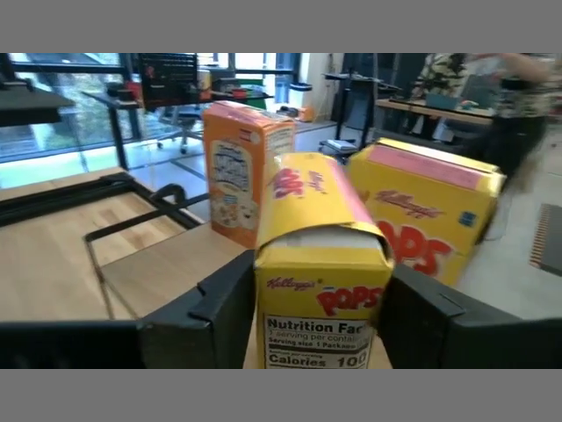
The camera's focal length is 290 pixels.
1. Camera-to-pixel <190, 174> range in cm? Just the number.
301
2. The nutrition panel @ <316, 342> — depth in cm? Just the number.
9
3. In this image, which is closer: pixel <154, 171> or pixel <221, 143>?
pixel <221, 143>
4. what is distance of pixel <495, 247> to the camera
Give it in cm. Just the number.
217
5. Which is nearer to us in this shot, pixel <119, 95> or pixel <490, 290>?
pixel <490, 290>
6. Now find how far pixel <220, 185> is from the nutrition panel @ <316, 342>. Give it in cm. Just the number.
20
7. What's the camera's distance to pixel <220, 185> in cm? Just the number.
27
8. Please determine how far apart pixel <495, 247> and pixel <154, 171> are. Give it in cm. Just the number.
319
